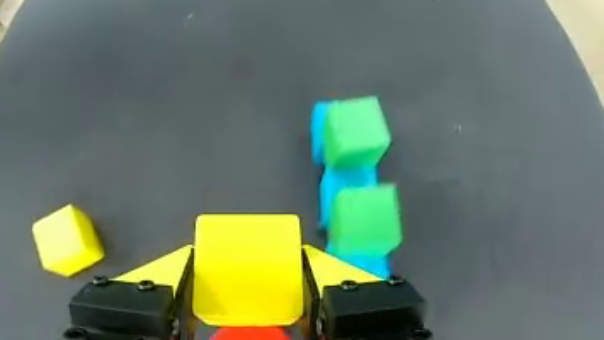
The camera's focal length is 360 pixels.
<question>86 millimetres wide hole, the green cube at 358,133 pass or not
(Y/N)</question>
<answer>Y.</answer>
